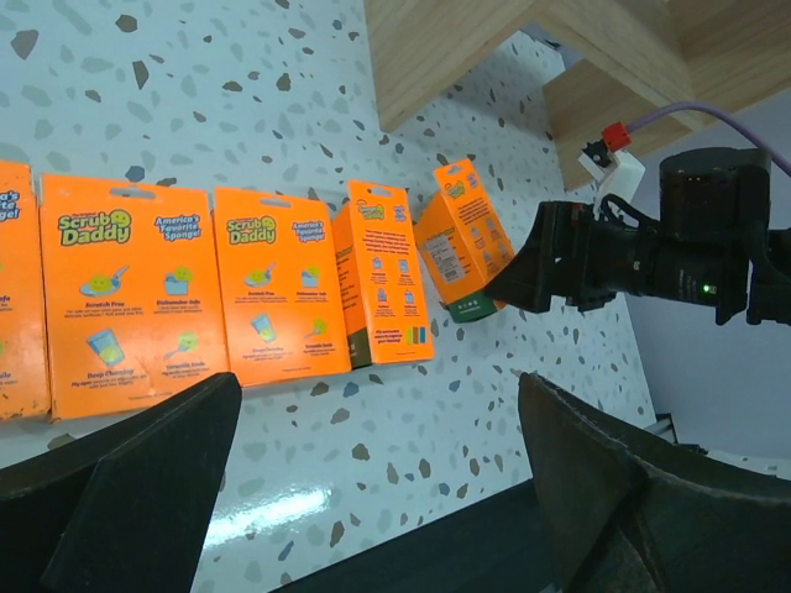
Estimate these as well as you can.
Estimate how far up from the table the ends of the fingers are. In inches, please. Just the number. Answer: 10
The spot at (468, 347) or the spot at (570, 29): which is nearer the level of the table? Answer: spot at (468, 347)
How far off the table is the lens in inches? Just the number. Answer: 15
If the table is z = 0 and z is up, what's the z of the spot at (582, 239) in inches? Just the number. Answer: 7
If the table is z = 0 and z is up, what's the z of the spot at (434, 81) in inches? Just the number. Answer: 4
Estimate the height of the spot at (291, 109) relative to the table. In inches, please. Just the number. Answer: 0
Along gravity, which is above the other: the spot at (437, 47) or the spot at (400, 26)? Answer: spot at (437, 47)
